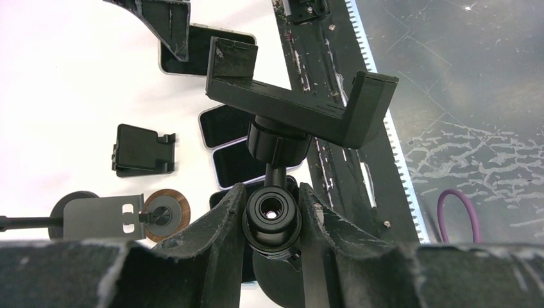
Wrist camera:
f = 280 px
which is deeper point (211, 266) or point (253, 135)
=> Point (253, 135).
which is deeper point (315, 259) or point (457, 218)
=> Point (457, 218).
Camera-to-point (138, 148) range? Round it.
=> 0.45 m.
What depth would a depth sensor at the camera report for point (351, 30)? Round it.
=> 0.49 m.
